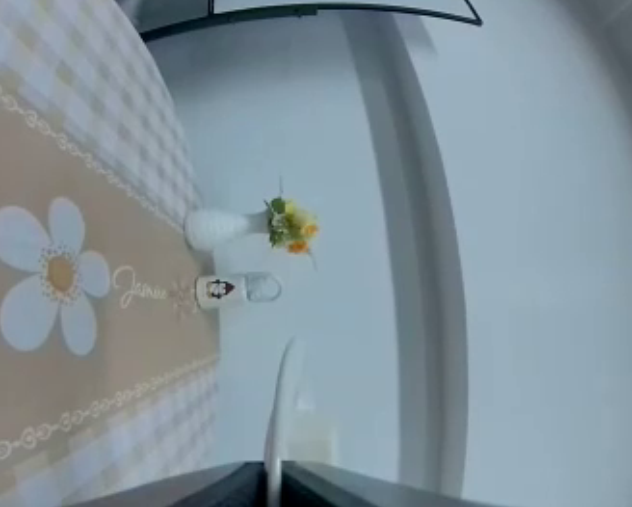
The depth of point (x=380, y=137) is 1018 millimetres.
Checking point (x=459, y=425) against point (x=24, y=122), the one with less depth is point (x=24, y=122).
Point (x=399, y=303) has a depth from the camera of 887 millimetres.
The distance between the lens and point (x=14, y=230) is 182 millimetres.
Going straight from point (x=459, y=425) to point (x=399, y=303) covers 401 millimetres.
Between point (x=419, y=101) and point (x=473, y=346), the nearer to the camera turns out to be point (x=473, y=346).
